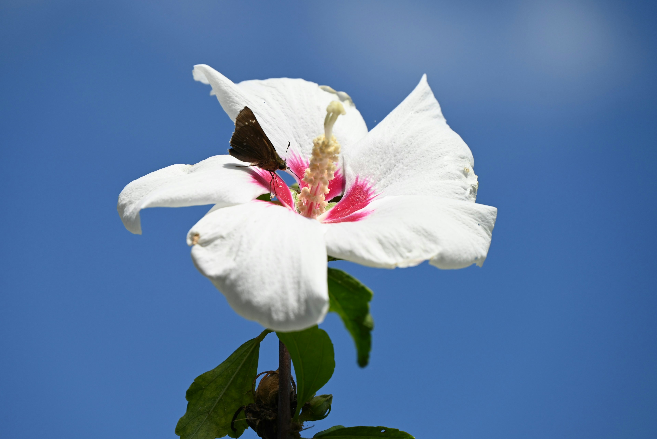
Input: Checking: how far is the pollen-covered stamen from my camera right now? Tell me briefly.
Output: Looks like 18.5 centimeters.
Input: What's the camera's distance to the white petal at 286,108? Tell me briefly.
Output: Maybe 20.8 centimeters.
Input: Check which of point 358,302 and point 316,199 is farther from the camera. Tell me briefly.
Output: Point 316,199 sits farther back.
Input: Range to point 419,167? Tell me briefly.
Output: Looks like 19.1 centimeters.
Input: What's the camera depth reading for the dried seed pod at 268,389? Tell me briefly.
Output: Its depth is about 19.4 centimeters.
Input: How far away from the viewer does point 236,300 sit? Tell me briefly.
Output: The camera is 13.5 centimeters from point 236,300.
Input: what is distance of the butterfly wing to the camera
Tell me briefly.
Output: The camera is 17.3 centimeters from the butterfly wing.
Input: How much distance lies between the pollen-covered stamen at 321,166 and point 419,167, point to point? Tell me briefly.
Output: Roughly 2.9 centimeters in a straight line.
